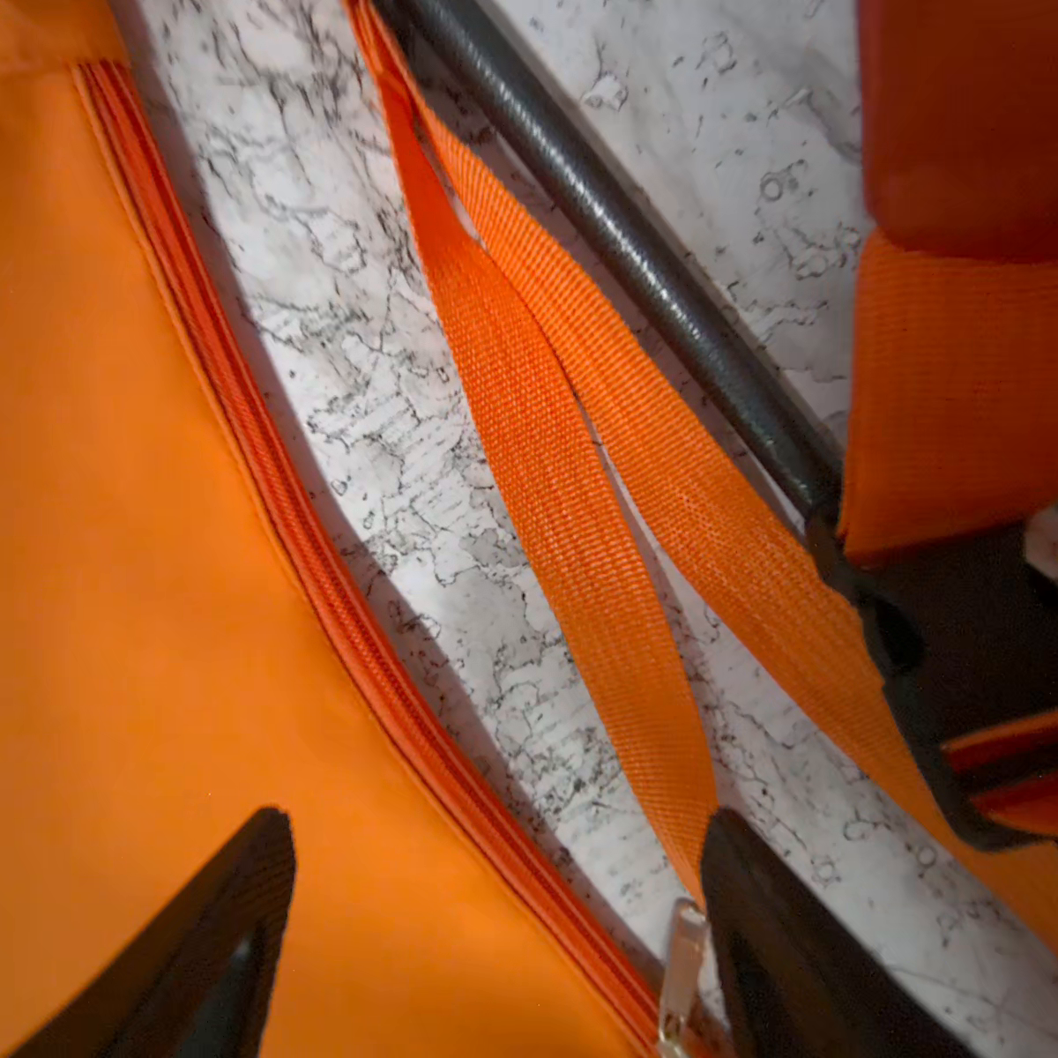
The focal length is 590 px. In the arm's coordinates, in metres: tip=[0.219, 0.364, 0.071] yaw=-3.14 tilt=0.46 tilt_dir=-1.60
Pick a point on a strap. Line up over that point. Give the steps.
Strap: pixel (730, 545)
Spot straight below the gripper: (502, 731)
Gap right in the picture ≈ 0.054 m
Gap up in the picture ≈ 0.045 m
Picture right, in the arm's axes = (cos(yaw), sin(yaw)) = (cos(-3.14), sin(-3.14)) = (-1.000, -0.002)
Picture up, in the arm's axes = (-sin(yaw), cos(yaw)) = (0.002, -1.000)
Move = gap right × picture right + gap up × picture up = 0.054 × (-1.000, -0.002) + 0.045 × (0.002, -1.000) = (-0.054, -0.045) m
Goal = tip + move = (0.219, 0.364) + (-0.054, -0.045) = (0.165, 0.319) m
Length of the move = √((-0.054)² + (-0.045)²) = 0.070 m
Lined up before moving (within 0.02 m)? 0.070 ≥ 0.02, so no
